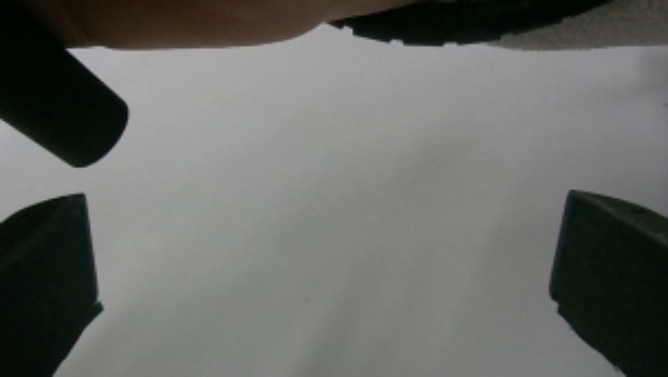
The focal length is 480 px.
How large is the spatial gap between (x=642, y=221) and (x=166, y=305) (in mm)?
201

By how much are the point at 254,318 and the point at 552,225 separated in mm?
173

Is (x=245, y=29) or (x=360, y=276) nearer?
(x=245, y=29)

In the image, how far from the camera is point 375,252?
26.1 centimetres

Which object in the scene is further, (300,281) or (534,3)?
(300,281)

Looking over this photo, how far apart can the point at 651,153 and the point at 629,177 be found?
0.112ft

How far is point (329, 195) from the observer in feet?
0.965

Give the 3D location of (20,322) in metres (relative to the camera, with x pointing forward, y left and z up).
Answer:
(0.071, 0.049, -0.021)

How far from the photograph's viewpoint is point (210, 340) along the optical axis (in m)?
0.217

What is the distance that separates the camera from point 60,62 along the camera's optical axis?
0.092 meters

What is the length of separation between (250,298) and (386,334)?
0.067 metres

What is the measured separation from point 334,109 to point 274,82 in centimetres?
6.4

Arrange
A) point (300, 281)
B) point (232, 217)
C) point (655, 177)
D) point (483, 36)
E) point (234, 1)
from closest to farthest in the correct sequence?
point (234, 1), point (483, 36), point (300, 281), point (232, 217), point (655, 177)

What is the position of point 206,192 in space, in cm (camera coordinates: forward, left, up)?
(29.3, 8.0, -0.3)

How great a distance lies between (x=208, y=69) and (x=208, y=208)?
0.592ft

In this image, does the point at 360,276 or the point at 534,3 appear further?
the point at 360,276

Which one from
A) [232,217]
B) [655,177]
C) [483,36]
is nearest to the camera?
[483,36]

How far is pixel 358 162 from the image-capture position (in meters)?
0.320

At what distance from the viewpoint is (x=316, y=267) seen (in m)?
0.252

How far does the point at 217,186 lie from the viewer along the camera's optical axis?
29.8 centimetres

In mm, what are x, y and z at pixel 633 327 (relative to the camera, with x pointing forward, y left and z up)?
(94, -55, -25)

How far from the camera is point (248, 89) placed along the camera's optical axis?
0.388m

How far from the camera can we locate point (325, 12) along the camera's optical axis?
0.281 feet
